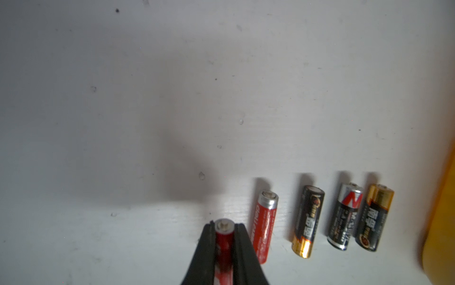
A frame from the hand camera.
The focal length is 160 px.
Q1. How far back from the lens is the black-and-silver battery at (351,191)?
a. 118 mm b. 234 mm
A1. a.

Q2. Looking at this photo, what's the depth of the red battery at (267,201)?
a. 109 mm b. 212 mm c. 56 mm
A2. a.

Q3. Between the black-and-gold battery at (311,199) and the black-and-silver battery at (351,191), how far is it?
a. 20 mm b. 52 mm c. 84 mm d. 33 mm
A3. d.

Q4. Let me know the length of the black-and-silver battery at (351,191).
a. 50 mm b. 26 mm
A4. a.

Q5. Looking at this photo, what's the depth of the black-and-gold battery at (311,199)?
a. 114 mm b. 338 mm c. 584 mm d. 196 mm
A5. a.

